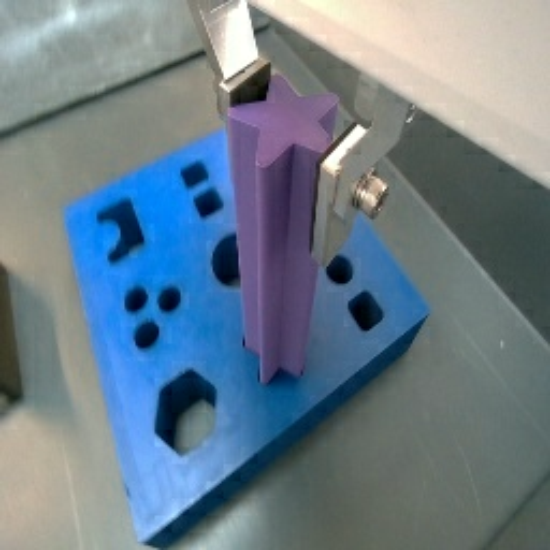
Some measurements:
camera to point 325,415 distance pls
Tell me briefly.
Somewhere near 0.266 metres.
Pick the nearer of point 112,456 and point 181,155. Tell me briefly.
That's point 112,456.
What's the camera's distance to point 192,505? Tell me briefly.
It's about 0.208 metres away.
